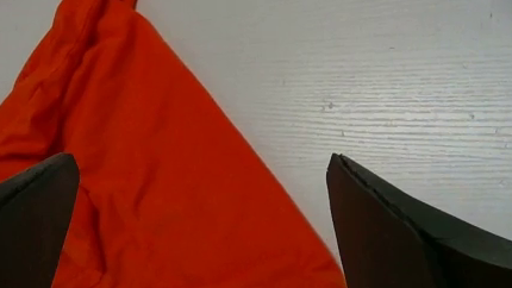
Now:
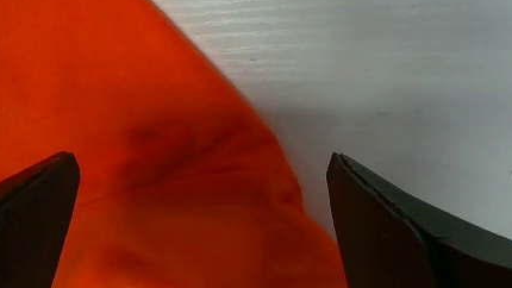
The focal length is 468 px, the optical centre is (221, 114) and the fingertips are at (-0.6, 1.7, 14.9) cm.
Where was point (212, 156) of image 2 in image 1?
[301, 271]
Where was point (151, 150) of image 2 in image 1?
[268, 264]
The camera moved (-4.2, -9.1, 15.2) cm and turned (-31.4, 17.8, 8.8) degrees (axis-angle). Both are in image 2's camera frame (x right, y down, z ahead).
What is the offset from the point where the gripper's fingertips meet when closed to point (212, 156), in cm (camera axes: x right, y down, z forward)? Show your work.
Match in image 1: (301, 271)
Lens distortion: small
Without the rotation = (301, 271) rotated by (31.4, -17.8, -8.8) degrees = (154, 4)
Parallax in y = 4 - 156 = -152 px
Pixels from centre = 4 - 114 = -110 px
Depth = (focal length · move down - pixels from centre · move ahead) / parallax = (468 · (-9.1) - (-110) · 15.2) / (-152) = (-4258.8 - (-1672)) / (-152) = -2586.8 / (-152) = 17.0 cm
Right of the camera = (x - centre x) · depth / focal length = (212 - 221) · 17.0 / 468 = -0.3 cm
Down from the camera = (y - centre y) · depth / focal length = (156 - 114) · 17.0 / 468 = 1.5 cm
Offset = (right, down, depth) - fingertips = (-0.3, 1.5, 17.0) - (-0.6, 1.7, 14.9) = (0.3, -0.2, 2.1) cm
Would the fingertips close on that exact spot? maybe
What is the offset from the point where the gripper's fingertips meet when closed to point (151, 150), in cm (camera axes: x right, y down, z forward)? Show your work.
Match in image 1: (268, 264)
Lens distortion: small
Without the rotation = (268, 264) rotated by (31.4, -17.8, -8.8) degrees = (120, 2)
Parallax in y = 2 - 150 = -148 px
Pixels from centre = 2 - 114 = -112 px
Depth = (focal length · move down - pixels from centre · move ahead) / parallax = (468 · (-9.1) - (-112) · 15.2) / (-148) = (-4258.8 - (-1702.4)) / (-148) = -2556.4 / (-148) = 17.3 cm
Right of the camera = (x - centre x) · depth / focal length = (151 - 221) · 17.3 / 468 = -2.6 cm
Down from the camera = (y - centre y) · depth / focal length = (150 - 114) · 17.3 / 468 = 1.3 cm
Offset = (right, down, depth) - fingertips = (-2.6, 1.3, 17.3) - (-0.6, 1.7, 14.9) = (-2.0, -0.4, 2.4) cm
Would the fingertips close on that exact spot? no
